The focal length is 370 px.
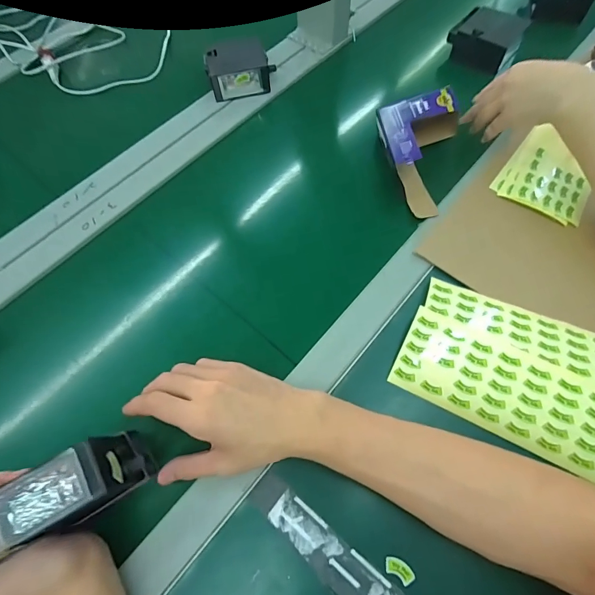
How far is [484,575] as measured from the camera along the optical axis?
285 mm

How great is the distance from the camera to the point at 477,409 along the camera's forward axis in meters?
0.34

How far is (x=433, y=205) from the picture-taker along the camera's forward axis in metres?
0.45

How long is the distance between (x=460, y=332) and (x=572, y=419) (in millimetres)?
115

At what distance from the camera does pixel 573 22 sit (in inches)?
24.39

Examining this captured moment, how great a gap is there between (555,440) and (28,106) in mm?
842

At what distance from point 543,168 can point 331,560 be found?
49.4cm

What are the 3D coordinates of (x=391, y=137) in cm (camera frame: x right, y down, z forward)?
(11.7, -19.8, 45.2)

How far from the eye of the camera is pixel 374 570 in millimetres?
295

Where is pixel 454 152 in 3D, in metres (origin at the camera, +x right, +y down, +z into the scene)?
(0.218, -0.202, 0.509)

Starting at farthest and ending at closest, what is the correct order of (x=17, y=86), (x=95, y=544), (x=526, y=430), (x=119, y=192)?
1. (x=17, y=86)
2. (x=119, y=192)
3. (x=526, y=430)
4. (x=95, y=544)

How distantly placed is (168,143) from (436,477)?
1.725 ft

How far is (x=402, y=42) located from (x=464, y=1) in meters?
0.28

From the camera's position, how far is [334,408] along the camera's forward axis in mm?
308

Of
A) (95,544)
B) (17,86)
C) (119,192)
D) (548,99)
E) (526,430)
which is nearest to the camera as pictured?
(95,544)

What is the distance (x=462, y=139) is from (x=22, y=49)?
0.76 metres

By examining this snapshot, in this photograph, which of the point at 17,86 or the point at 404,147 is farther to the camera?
the point at 17,86

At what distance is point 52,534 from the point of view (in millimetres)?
258

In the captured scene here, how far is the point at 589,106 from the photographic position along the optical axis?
0.36 metres

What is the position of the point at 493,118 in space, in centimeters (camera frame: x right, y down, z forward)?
(24.3, -22.2, 45.4)

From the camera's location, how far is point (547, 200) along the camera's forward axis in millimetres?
433

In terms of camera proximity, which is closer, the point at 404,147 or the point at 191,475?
the point at 191,475
